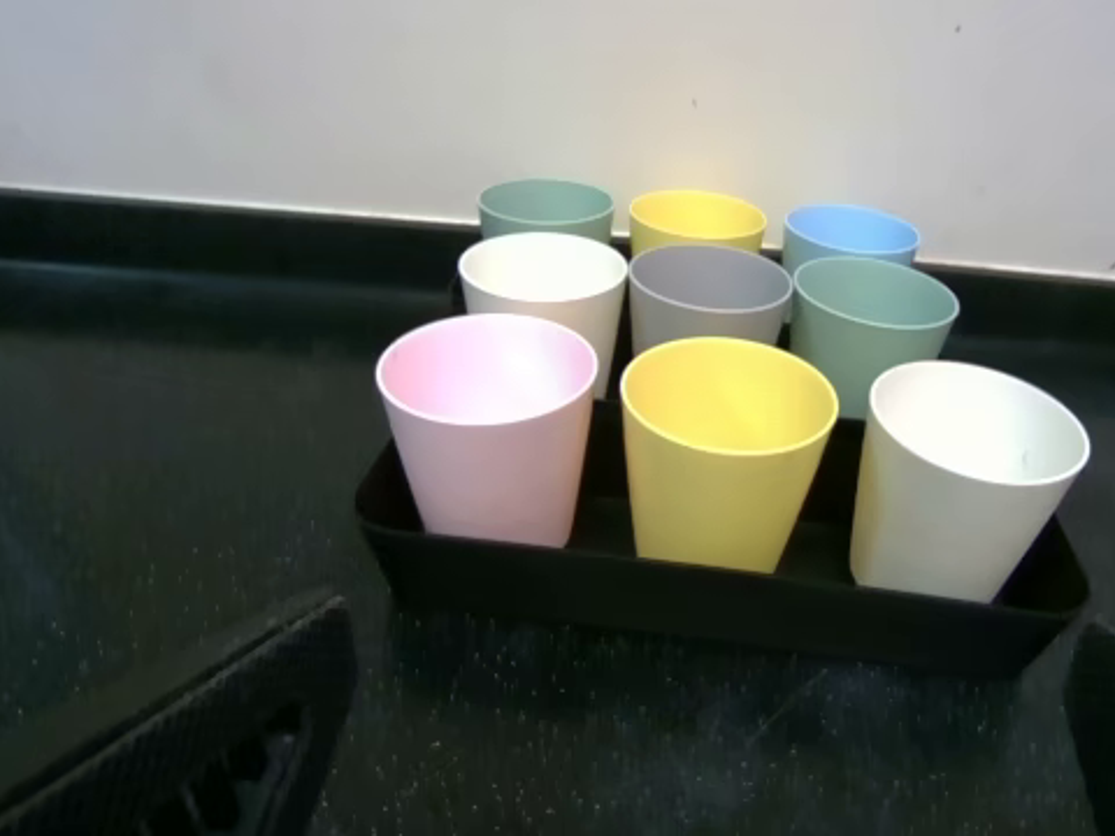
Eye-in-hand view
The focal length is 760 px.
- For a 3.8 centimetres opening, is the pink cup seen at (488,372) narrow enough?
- No.
